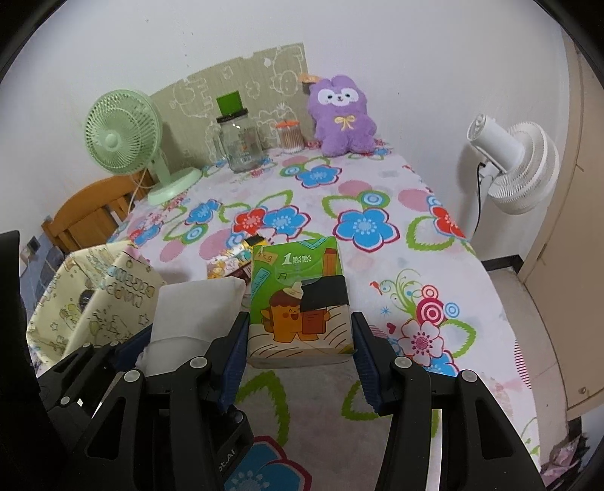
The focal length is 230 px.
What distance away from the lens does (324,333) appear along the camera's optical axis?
10.1cm

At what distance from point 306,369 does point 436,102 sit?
2.303 feet

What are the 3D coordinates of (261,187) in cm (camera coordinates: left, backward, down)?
(7.1, -41.2, -13.2)

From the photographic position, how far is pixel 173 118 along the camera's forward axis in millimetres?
503

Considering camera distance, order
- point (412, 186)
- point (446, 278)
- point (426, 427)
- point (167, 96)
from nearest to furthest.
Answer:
point (426, 427) → point (446, 278) → point (412, 186) → point (167, 96)

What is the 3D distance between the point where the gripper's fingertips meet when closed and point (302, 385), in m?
0.069

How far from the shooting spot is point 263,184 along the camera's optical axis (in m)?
0.419

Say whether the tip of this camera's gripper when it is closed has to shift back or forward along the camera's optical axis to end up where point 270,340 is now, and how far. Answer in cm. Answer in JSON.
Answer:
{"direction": "back", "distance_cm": 2.7}

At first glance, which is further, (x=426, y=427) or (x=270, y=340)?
(x=270, y=340)

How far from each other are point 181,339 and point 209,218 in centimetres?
29.2

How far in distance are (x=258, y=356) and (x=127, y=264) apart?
0.165 meters

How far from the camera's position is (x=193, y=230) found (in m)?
0.358

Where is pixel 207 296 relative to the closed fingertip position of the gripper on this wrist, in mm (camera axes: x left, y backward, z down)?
(59, -9, -13)

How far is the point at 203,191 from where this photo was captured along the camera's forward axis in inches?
18.47

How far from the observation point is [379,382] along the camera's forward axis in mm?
68

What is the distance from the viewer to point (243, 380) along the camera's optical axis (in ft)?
0.560

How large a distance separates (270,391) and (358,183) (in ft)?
1.051

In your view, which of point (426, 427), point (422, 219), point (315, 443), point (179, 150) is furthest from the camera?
point (179, 150)

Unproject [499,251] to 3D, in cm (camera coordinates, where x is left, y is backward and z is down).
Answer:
(-100.2, -84.5, -3.8)

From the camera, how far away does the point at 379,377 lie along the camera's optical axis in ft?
0.227

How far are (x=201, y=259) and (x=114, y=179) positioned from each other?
0.639 metres

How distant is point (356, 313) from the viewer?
0.360 feet

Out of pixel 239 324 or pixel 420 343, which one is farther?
pixel 420 343

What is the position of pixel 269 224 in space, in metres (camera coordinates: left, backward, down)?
(0.043, -0.320, -0.048)

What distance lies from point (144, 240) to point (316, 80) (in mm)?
524

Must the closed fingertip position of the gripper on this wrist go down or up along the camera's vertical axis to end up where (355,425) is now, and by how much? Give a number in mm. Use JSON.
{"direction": "down", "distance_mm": 81}

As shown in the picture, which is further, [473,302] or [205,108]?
[205,108]
